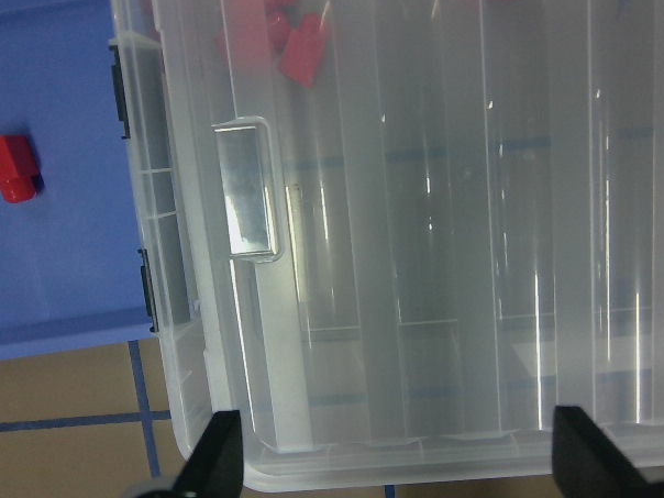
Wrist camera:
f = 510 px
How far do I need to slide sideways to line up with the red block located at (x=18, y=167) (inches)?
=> left 12.3 in
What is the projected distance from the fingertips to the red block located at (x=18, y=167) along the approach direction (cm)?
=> 29.7 cm
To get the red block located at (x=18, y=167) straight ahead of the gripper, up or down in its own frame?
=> up
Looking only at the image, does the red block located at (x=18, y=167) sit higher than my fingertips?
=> yes
